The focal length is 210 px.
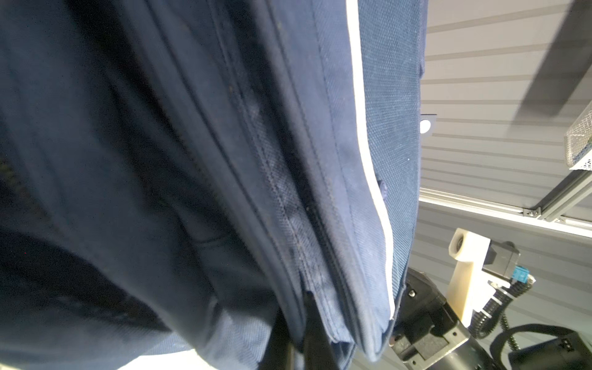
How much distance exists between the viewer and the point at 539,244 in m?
0.639

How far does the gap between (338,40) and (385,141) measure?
0.231ft

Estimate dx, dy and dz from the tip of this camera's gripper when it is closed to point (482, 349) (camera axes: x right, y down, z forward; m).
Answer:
(0.188, 0.104, 0.114)

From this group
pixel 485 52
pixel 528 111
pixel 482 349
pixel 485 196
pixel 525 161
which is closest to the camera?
pixel 482 349

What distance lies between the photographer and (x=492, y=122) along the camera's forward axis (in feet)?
1.659

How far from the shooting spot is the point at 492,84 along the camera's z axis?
444 mm

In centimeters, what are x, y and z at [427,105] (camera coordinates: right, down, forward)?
(34.9, -19.6, 55.1)

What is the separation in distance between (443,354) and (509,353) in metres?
0.075

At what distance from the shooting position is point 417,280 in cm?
22.3

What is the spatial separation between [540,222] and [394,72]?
2.988 ft

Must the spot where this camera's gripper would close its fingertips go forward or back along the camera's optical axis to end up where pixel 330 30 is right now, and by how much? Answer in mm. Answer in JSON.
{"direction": "back", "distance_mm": 28}

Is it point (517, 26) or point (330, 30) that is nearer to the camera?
point (330, 30)

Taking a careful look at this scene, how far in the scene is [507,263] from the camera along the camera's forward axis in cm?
20.2

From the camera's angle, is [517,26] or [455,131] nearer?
[517,26]

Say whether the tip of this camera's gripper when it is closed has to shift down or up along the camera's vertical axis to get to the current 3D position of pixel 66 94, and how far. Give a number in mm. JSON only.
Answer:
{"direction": "up", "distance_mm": 74}

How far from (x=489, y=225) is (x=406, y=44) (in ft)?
2.854

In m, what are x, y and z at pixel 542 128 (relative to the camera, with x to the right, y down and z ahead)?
(0.553, -0.118, 0.465)

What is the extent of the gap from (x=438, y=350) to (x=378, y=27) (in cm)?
25.0

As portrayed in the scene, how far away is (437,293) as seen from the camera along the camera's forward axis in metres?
0.214

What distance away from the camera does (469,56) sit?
0.424m

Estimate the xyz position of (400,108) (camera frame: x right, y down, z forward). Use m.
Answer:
(0.067, -0.046, 0.134)

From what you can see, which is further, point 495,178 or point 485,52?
point 495,178

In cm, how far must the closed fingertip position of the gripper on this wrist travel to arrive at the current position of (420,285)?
18.9

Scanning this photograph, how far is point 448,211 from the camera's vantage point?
2.588 feet

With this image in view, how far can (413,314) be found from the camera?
0.216 m

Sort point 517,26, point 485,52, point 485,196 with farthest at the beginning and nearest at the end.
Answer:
point 485,196
point 485,52
point 517,26
